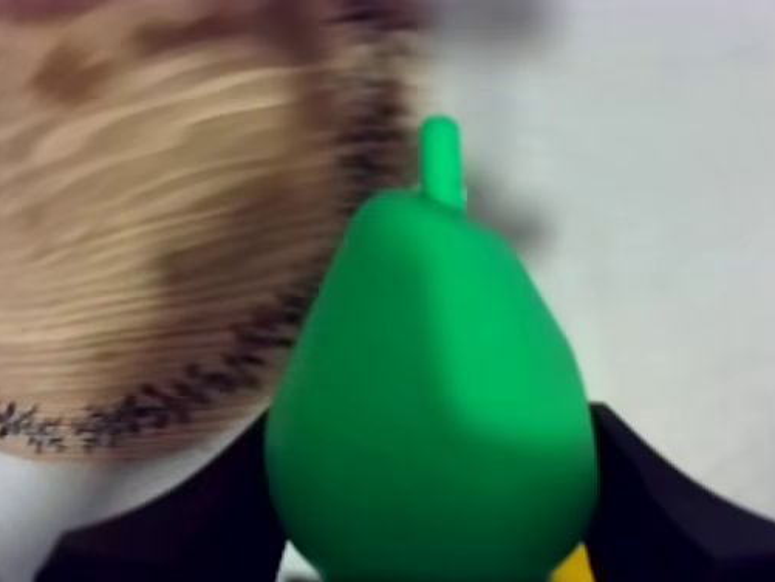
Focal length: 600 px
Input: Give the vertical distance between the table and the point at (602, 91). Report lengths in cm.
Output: Its height is 0.0cm.
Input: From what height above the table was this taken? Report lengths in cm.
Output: It's 25.0cm up.
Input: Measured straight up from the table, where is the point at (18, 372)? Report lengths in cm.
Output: Its height is 1.6cm.
